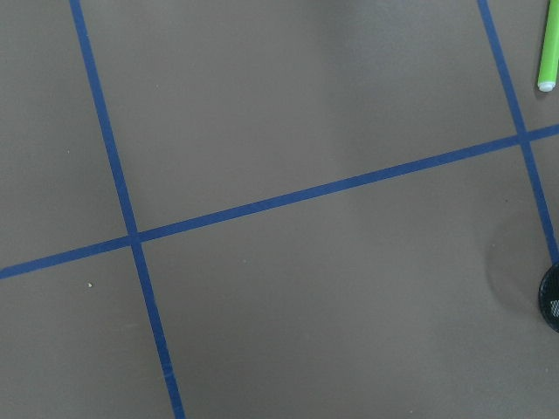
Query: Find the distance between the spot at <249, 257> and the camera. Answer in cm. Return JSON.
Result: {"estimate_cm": 40.0}
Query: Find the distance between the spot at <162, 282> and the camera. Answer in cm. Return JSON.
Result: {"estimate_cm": 39.8}
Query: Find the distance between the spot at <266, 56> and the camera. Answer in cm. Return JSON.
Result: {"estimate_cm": 40.5}
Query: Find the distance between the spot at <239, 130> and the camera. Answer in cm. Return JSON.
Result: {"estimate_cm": 40.3}
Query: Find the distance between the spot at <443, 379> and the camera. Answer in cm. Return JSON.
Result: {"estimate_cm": 40.0}
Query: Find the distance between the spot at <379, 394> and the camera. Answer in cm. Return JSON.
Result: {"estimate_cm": 39.9}
